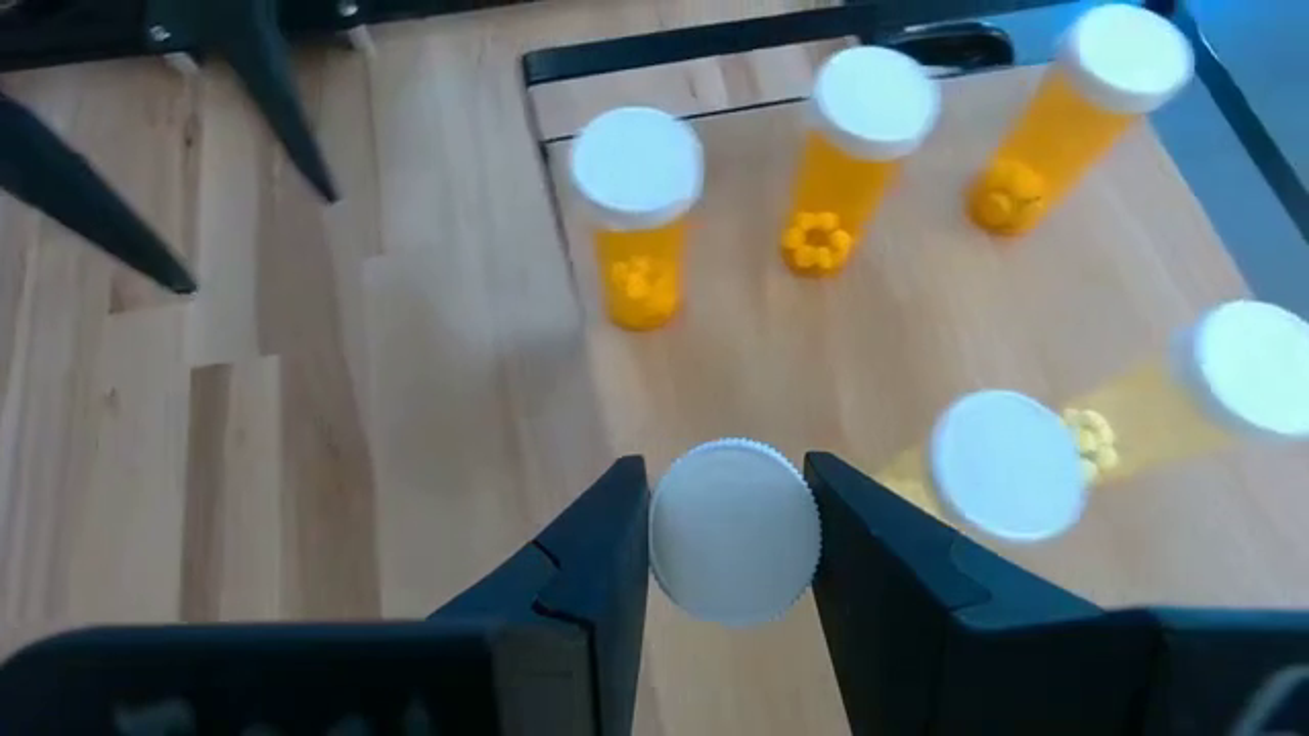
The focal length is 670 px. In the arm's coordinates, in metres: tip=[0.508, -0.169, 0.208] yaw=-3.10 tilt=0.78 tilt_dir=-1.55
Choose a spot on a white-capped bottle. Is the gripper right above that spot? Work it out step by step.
White-capped bottle: at (735, 530)
Where the gripper would land: (732, 482)
Gap right in the image ~ -0.001 m
Gap up in the image ~ -0.010 m
Image right, in the arm's axes = (cos(yaw), sin(yaw)) = (cos(-3.10), sin(-3.10)) = (-0.999, -0.042)
Image up, in the arm's axes = (-sin(yaw), cos(yaw)) = (0.042, -0.999)
Move = gap right * image right + gap up * image up = -0.001 * (-0.999, -0.042) + (-0.010) * (0.042, -0.999) = (0.001, 0.010) m
Goal = tip + move = (0.508, -0.169) + (0.001, 0.010) = (0.509, -0.159) m
Length of the move = sqrt(0.001**2 + 0.010**2) = 0.010 m
Lined up (within 0.02 m)? 0.010 < 0.02, so yes
